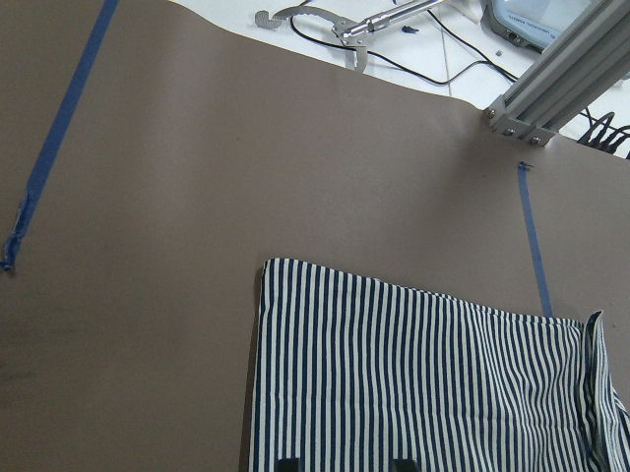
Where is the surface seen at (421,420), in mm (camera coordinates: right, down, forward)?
(71, 122, 307)

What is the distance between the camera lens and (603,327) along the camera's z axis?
1.317ft

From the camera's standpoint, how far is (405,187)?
0.395m

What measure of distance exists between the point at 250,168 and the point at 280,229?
5.5cm

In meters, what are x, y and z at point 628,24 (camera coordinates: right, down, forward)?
(0.243, -0.167, 0.352)

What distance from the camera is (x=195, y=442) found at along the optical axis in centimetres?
25.7

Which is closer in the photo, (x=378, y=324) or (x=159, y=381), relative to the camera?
(x=159, y=381)

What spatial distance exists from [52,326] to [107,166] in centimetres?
11.4

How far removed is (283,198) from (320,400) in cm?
14.9

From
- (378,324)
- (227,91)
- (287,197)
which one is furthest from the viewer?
(227,91)

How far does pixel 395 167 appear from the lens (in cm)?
40.1

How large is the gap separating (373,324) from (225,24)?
16.93 inches

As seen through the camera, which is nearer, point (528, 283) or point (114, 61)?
point (114, 61)

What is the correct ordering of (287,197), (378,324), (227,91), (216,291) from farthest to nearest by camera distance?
(227,91)
(287,197)
(378,324)
(216,291)

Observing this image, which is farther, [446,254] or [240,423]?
[446,254]

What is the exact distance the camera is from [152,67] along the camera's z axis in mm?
363

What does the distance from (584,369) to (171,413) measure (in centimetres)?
31.9

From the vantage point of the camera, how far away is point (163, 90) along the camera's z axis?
1.170 ft

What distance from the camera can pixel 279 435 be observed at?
0.273 meters

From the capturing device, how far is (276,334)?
0.985 ft

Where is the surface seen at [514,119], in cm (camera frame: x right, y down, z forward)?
(19.3, -11.6, 44.4)

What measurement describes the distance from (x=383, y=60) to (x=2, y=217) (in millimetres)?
512

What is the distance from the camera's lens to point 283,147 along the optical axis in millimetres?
372
